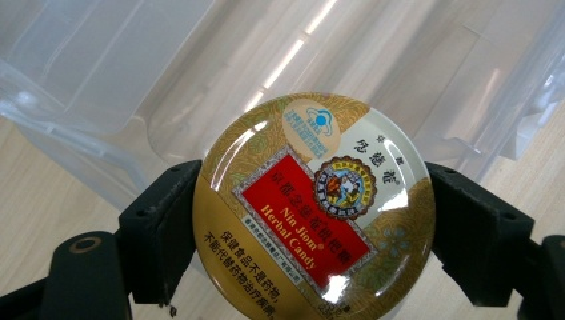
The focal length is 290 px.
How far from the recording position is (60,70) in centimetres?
22.9

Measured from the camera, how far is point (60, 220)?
0.22 metres

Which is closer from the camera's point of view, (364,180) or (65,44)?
(364,180)

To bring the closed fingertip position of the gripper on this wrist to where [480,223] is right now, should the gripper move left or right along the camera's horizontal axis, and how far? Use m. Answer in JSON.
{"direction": "right", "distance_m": 0.037}

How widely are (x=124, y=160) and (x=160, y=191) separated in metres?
0.17

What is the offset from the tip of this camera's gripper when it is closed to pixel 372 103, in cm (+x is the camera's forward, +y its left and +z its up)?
(10.2, -5.7, 4.8)

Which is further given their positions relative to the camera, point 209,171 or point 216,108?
point 216,108

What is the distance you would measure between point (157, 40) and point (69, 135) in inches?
3.99

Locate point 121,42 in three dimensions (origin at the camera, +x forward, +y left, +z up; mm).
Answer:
(229, 127, 94)

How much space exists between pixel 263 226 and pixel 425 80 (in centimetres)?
19.4

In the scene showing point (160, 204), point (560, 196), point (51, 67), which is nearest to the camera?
point (160, 204)

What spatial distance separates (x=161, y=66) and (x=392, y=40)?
0.587ft

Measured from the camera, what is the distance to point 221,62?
22.3 cm

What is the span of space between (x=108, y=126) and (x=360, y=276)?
0.728 feet

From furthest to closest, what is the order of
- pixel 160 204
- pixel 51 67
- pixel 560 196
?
pixel 51 67 > pixel 560 196 > pixel 160 204

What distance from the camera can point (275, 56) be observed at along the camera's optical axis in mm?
221

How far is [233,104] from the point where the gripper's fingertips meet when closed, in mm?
126

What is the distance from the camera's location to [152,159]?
0.717 ft

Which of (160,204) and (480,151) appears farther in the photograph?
(480,151)

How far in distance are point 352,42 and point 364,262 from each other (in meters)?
0.19

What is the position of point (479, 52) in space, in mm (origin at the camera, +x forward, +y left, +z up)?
(215, -149, 80)

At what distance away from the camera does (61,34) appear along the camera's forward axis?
23.2 centimetres

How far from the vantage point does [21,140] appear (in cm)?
22.6

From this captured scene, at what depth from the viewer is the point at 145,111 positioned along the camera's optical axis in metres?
0.22

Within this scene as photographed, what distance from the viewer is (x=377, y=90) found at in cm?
21.5

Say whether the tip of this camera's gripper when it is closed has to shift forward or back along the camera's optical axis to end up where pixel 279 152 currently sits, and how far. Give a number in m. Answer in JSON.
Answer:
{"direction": "back", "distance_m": 0.037}

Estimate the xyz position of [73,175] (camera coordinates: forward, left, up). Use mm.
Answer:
(221, 160, -12)
